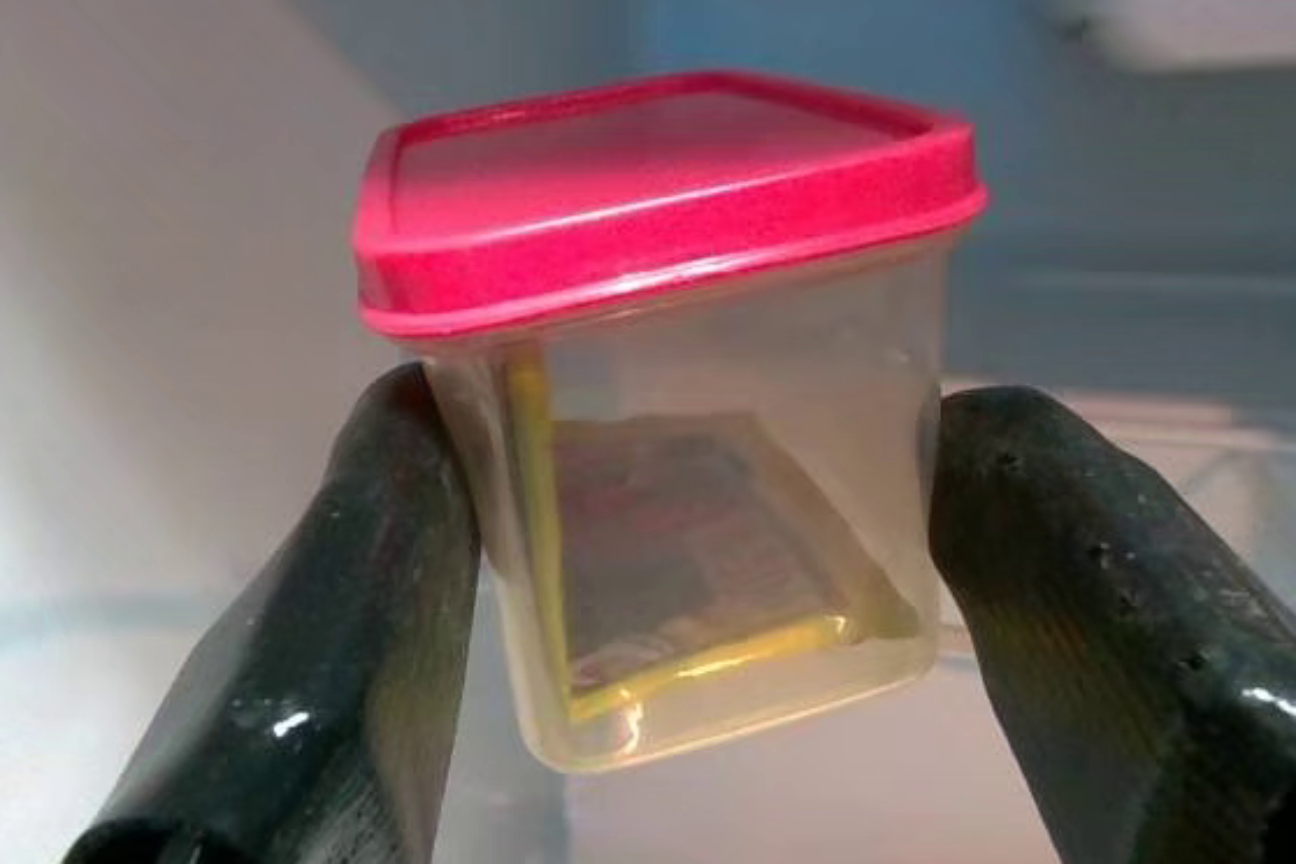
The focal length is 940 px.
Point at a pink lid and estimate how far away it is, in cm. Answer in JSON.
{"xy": [535, 210], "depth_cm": 7.8}
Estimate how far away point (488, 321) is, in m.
0.074
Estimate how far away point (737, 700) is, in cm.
10.3
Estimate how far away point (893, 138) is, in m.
0.081
